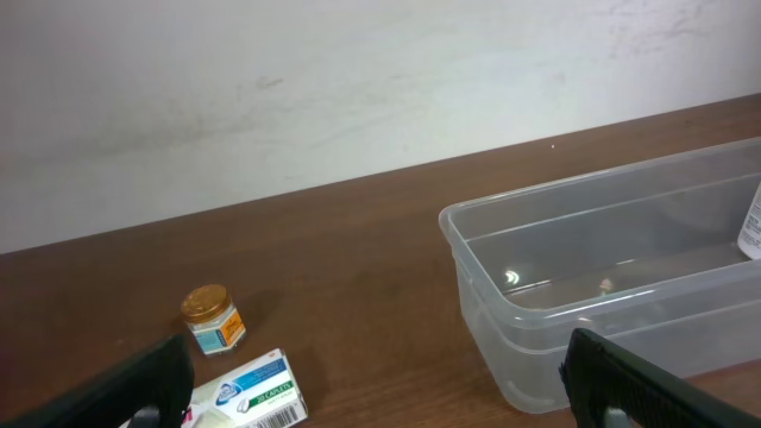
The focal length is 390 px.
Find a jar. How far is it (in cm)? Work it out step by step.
Position in the image: (209, 313)
Edge pixels: (197, 288), (228, 350)
Apparent span = sqrt((228 - 197)^2 + (350 - 288)^2) = 69 px
Real span: about 5.9 cm
Distance = focal length * real span / apparent span = 390 * 5.9 / 69 = 33.3 cm
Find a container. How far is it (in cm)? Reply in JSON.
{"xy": [601, 251], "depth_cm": 34.5}
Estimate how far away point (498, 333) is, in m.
0.22
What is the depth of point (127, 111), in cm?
51.7
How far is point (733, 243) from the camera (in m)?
0.36
